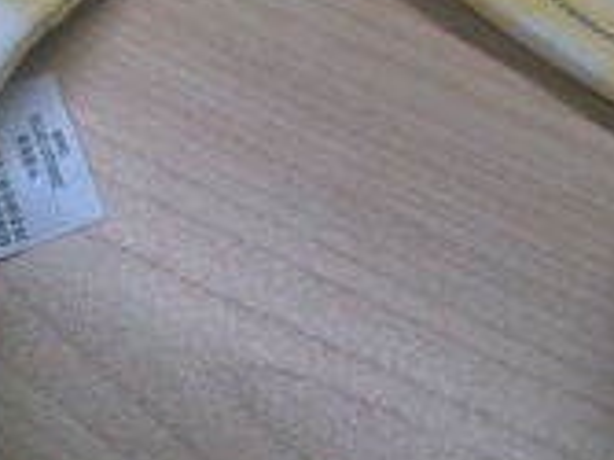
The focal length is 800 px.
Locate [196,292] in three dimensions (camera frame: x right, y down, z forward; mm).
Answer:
(-14, 8, 100)

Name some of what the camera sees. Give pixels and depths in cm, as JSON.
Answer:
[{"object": "white care label", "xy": [20, 171], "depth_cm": 10.5}]

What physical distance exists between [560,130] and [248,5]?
0.157 feet

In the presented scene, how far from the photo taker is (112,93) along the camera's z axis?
109 millimetres

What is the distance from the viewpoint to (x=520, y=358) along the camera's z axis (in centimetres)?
10.0

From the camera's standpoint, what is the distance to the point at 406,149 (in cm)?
10.9

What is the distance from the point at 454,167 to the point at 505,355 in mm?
25

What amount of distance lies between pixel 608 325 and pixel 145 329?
57 millimetres

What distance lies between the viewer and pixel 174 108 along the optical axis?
109 mm

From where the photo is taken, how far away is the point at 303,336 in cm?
9.9

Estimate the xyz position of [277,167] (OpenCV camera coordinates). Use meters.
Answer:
(-0.004, -0.009, 0.107)

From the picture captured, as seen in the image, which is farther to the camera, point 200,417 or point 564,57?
point 564,57

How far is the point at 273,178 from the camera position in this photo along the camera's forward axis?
4.19 inches

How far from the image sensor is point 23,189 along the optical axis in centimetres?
10.4

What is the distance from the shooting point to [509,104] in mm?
112
